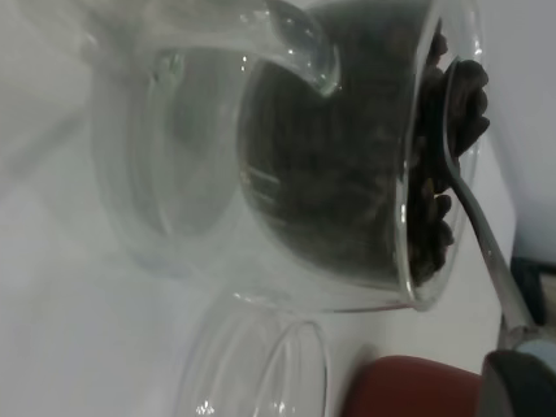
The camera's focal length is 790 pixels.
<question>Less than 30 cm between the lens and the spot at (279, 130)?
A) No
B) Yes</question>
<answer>B)</answer>
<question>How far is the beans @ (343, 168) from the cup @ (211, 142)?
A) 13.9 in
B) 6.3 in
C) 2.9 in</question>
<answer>C)</answer>
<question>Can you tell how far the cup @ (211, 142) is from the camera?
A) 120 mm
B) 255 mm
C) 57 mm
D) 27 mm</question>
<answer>B)</answer>
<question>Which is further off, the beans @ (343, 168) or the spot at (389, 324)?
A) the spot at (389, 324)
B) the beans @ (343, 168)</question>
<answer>A)</answer>
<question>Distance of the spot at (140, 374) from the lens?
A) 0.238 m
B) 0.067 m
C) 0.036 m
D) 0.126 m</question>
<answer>A)</answer>
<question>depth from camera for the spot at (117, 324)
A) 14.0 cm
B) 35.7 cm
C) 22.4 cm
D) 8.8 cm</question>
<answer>C)</answer>
